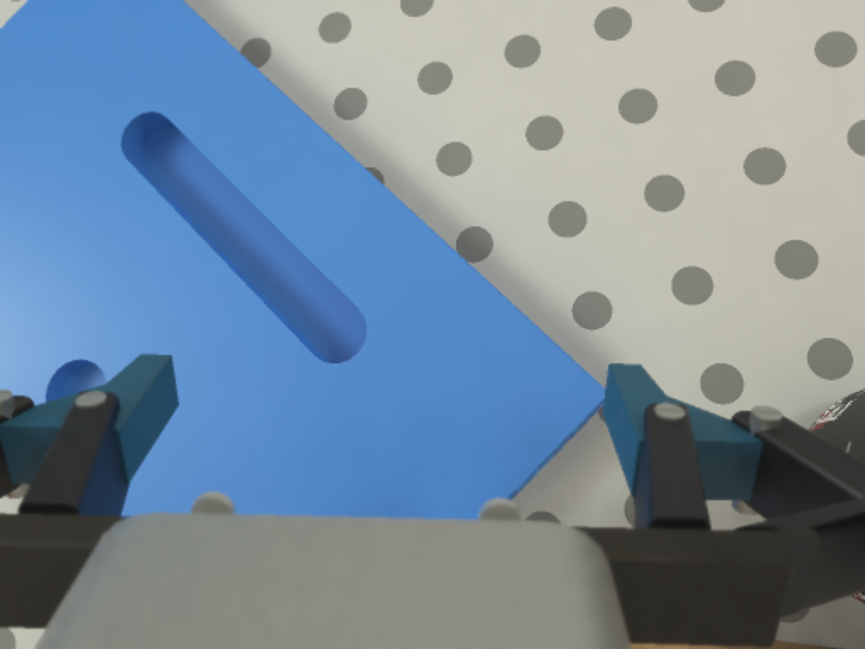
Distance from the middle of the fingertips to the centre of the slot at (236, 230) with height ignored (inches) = 3.0
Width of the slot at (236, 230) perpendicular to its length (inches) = 0.7
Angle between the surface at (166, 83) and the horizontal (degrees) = 0
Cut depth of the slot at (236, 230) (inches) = 0.4
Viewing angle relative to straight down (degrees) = 16
